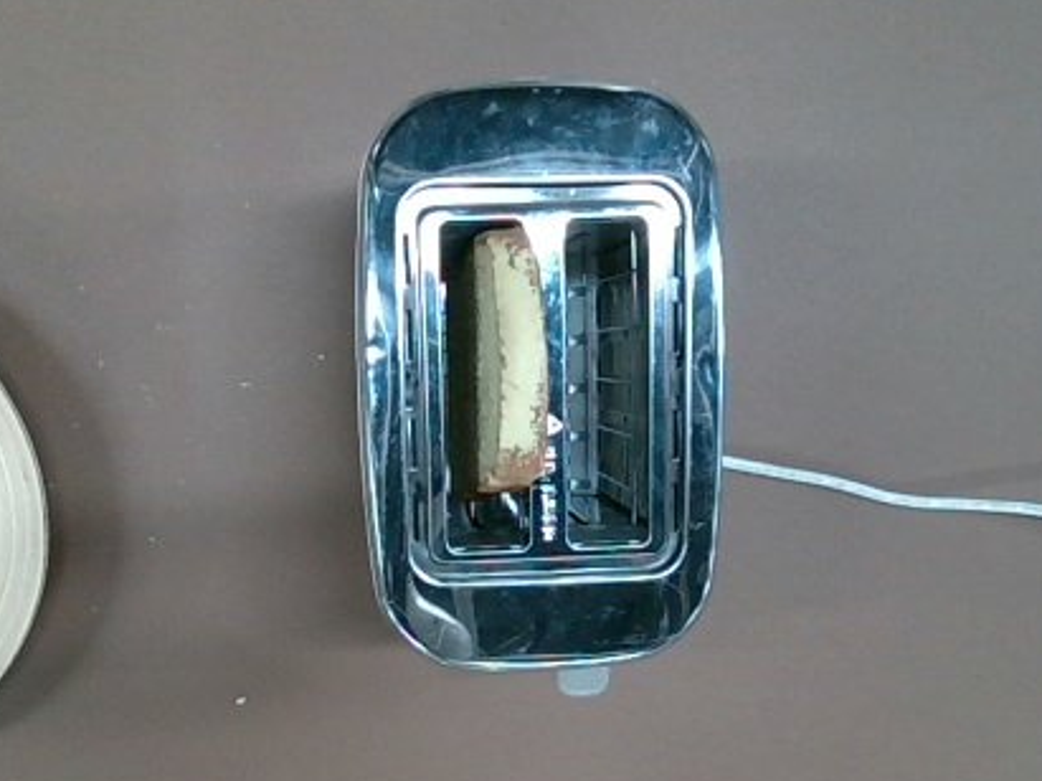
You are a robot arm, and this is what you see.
Q: Please check if the toaster's width goes beyond 23 centimetres.
A: nope
Q: The toaster, length end to end?
A: 24.2 centimetres
Q: Give me the depth of the toaster.
A: 39.8 centimetres
